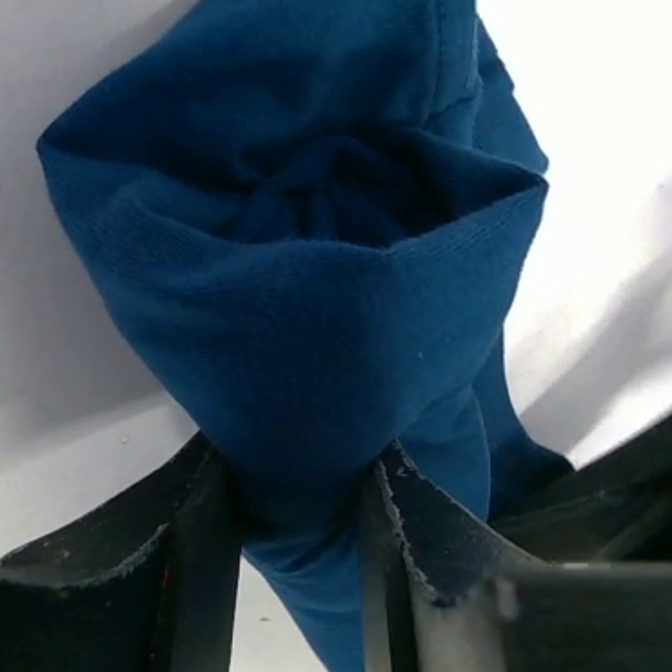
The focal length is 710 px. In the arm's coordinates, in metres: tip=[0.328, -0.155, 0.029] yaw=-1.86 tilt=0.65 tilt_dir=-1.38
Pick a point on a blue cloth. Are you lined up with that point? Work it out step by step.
Blue cloth: pixel (300, 191)
Where the gripper would land if lowered vertically: (252, 373)
Offset right in the picture ≈ 0.010 m
Offset up in the picture ≈ 0.045 m
Picture right, in the arm's axes = (cos(yaw), sin(yaw)) = (cos(-1.86), sin(-1.86)) = (-0.285, -0.958)
Picture up, in the arm's axes = (-sin(yaw), cos(yaw)) = (0.958, -0.285)
Move = offset right × picture right + offset up × picture up = 0.010 × (-0.285, -0.958) + 0.045 × (0.958, -0.285) = (0.040, -0.022) m
Target = tip + move = (0.328, -0.155) + (0.040, -0.022) = (0.368, -0.177) m
Distance to move = √(0.040² + (-0.022)²) = 0.046 m
Lined up (within 0.02 m)? 0.046 ≥ 0.02, so no
